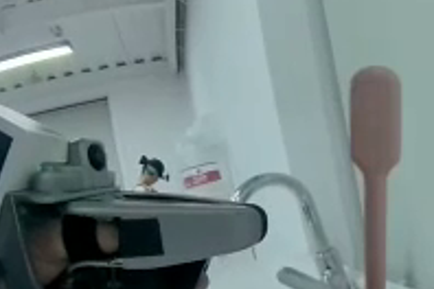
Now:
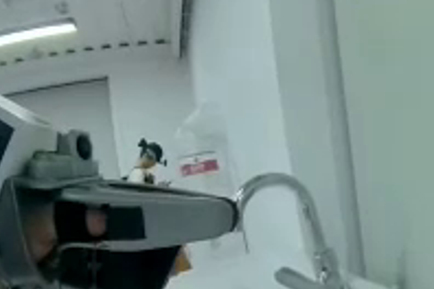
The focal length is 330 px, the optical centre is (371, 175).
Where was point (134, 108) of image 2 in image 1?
[135, 126]
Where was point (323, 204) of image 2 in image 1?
[323, 202]
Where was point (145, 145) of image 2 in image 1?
[146, 162]
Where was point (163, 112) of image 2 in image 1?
[163, 128]
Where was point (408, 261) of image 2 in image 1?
[415, 255]
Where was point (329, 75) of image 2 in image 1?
[323, 74]
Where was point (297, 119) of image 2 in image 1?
[293, 119]
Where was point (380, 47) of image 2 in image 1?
[370, 40]
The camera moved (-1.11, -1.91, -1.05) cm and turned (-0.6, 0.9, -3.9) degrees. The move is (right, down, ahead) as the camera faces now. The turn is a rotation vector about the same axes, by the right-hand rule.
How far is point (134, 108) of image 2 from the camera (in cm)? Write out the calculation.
Match in image 1: (135, 126)
Lens distortion: too large to triangulate
Depth by eye ≈ 362.0 cm
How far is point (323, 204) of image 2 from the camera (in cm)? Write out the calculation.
Match in image 1: (323, 202)
Lens distortion: small
With the camera's turn undone = (323, 202) rotated by (0.6, -0.9, 3.9) degrees = (316, 195)
Shift in y = 195 - 204 = -9 px, too small to triangulate
Depth by eye ≈ 83.0 cm
